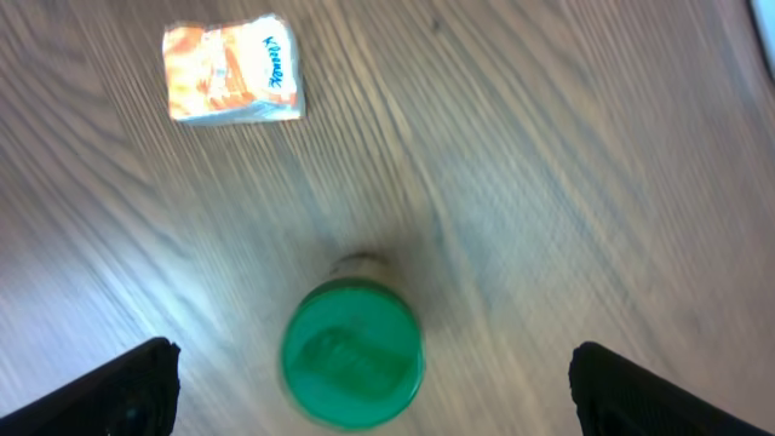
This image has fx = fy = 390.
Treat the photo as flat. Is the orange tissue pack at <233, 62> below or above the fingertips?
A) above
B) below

A

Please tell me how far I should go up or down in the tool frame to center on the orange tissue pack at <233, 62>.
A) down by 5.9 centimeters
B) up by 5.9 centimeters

B

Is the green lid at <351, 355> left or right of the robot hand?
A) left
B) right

A

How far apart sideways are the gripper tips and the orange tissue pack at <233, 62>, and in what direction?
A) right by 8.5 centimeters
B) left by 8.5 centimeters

B

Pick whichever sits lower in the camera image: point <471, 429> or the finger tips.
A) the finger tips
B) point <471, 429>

B

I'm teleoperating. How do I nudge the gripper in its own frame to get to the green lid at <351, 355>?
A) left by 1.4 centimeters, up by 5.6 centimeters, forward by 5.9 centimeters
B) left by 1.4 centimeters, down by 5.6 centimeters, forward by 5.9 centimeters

B

